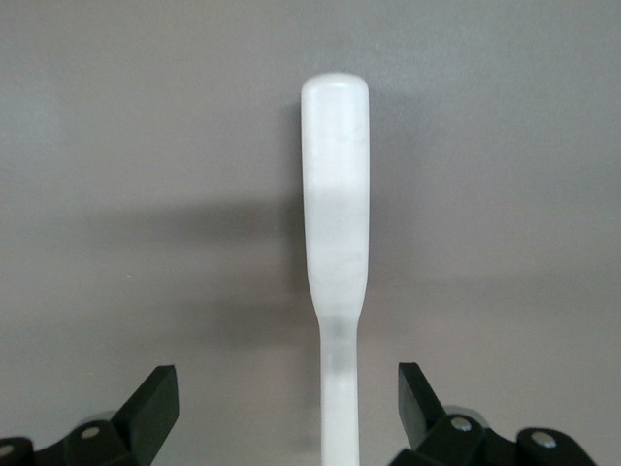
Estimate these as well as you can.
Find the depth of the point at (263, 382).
The point at (263, 382) sits about 0.309m away.
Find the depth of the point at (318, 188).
The point at (318, 188) sits about 0.217m away.
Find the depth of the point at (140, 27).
The point at (140, 27) sits about 0.252m away.
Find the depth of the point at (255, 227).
The point at (255, 227) sits about 0.280m away.
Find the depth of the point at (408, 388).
The point at (408, 388) sits about 0.129m away.
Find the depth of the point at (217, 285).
The point at (217, 285) sits about 0.291m away.
